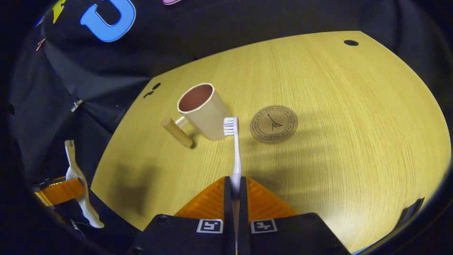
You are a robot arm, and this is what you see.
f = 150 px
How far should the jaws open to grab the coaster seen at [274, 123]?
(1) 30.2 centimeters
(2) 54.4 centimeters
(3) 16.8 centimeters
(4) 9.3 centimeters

(4)

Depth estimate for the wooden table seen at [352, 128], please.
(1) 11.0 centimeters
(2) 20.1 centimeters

(2)

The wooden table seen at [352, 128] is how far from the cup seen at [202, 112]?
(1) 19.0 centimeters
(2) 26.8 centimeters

(2)

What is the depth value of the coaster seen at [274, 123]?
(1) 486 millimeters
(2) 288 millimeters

(2)

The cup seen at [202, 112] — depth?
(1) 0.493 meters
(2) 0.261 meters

(2)

